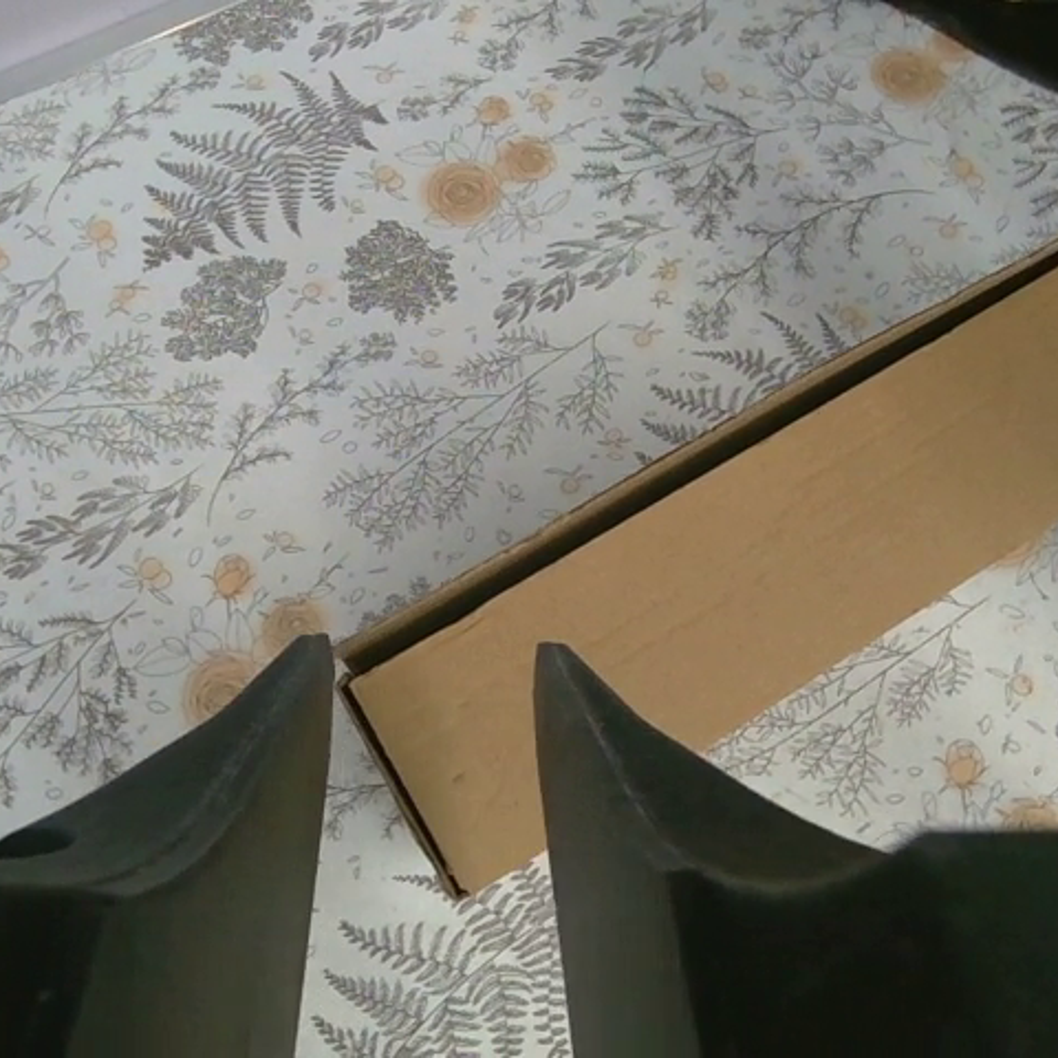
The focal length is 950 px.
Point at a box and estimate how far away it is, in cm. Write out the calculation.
Position in the image: (807, 523)
Endpoints: (792, 383), (922, 606)
Span in the image = sqrt((922 - 792)**2 + (606 - 383)**2) = 258 px
True span ~ 6.8 cm
Depth = focal length * true span / span in the image = 950 * 6.8 / 258 = 25.0 cm
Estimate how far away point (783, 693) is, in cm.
24.1
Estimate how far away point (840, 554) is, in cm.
24.8
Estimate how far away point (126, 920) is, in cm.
5.7
